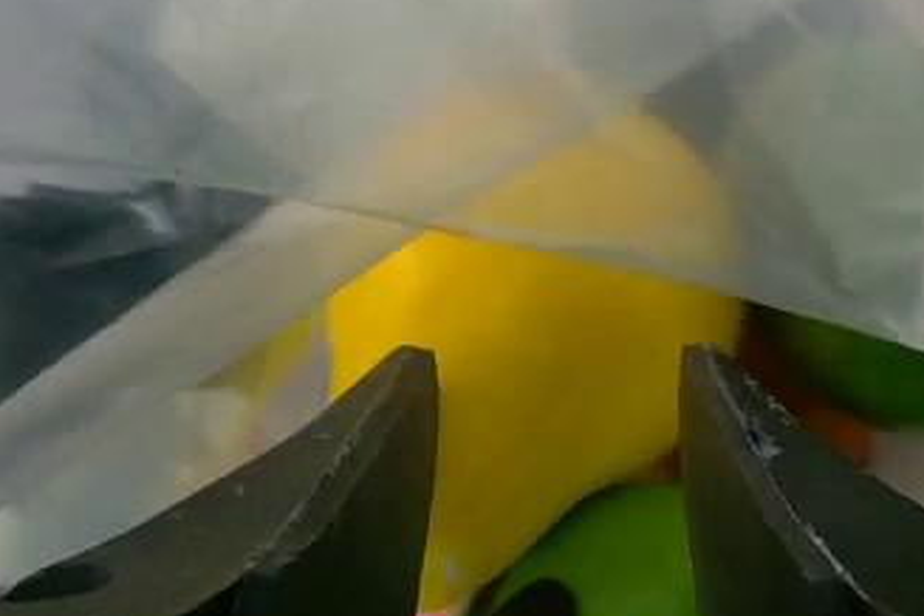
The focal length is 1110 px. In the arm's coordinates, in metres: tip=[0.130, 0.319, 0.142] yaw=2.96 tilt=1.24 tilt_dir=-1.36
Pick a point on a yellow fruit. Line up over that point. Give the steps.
Yellow fruit: at (526, 306)
Going straight down, the gripper lands at: (638, 370)
Gap right in the image: about -0.011 m
Gap up in the image: about 0.009 m
Image right, in the arm's axes = (cos(yaw), sin(yaw)) = (cos(2.96), sin(2.96)) = (-0.984, 0.181)
Image up, in the arm's axes = (-sin(yaw), cos(yaw)) = (-0.181, -0.984)
Move = gap right * image right + gap up * image up = -0.011 * (-0.984, 0.181) + 0.009 * (-0.181, -0.984) = (0.009, -0.011) m
Goal = tip + move = (0.130, 0.319) + (0.009, -0.011) = (0.139, 0.308) m
Length of the move = sqrt(0.009^2 + (-0.011)^2) = 0.014 m
Lined up already (within 0.02 m)? 0.014 < 0.02, so yes
